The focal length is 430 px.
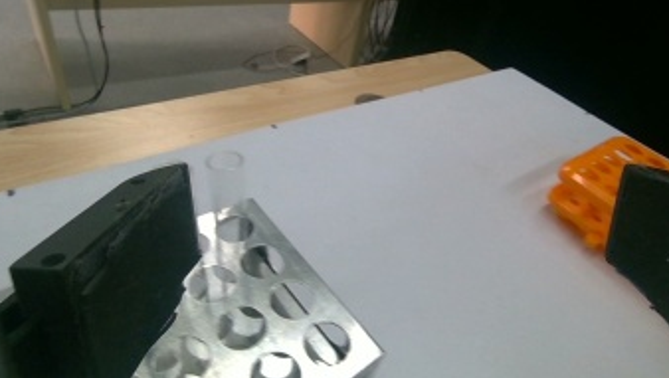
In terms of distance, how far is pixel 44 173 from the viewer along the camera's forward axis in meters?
0.34

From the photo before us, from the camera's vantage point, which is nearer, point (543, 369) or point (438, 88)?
point (543, 369)

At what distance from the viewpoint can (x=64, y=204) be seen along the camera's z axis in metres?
0.29

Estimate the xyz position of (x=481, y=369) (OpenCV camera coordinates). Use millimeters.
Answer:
(87, 107, 253)

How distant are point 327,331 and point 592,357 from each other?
202 millimetres

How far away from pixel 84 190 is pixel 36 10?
4.357ft

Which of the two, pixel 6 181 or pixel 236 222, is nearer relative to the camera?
pixel 236 222

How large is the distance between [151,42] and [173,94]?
0.45 metres

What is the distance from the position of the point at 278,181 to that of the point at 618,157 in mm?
302

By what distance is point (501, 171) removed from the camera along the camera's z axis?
0.41 m

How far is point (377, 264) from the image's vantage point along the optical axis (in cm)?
29.9

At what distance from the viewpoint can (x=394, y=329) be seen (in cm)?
26.4

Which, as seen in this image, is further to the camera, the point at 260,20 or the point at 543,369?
the point at 260,20

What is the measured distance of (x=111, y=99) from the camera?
155.0 centimetres

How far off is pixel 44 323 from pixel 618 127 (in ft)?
4.17

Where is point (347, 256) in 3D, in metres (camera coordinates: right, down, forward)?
(0.009, 0.046, 0.301)

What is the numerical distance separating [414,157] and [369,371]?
0.850ft

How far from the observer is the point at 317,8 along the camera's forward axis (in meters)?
2.08

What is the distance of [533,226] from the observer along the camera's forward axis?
0.36 m

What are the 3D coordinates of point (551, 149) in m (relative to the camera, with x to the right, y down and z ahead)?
(0.237, -0.043, 0.455)

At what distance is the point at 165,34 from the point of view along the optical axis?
1.99 m

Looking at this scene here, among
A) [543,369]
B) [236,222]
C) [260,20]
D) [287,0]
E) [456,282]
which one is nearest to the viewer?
[236,222]

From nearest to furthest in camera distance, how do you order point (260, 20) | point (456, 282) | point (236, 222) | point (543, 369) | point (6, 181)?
point (236, 222), point (543, 369), point (456, 282), point (6, 181), point (260, 20)
